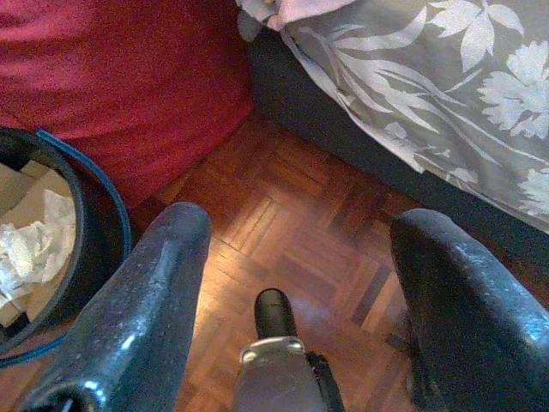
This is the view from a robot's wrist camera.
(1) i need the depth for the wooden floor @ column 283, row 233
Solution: Looks like 70.2 centimetres.
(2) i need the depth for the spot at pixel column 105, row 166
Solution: Looks like 52.7 centimetres.
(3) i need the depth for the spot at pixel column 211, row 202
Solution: Looks like 71.9 centimetres.
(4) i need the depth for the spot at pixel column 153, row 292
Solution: Looks like 6.1 centimetres.
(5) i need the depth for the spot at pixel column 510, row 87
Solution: Looks like 32.7 centimetres.
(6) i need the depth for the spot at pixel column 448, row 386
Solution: Looks like 7.2 centimetres.
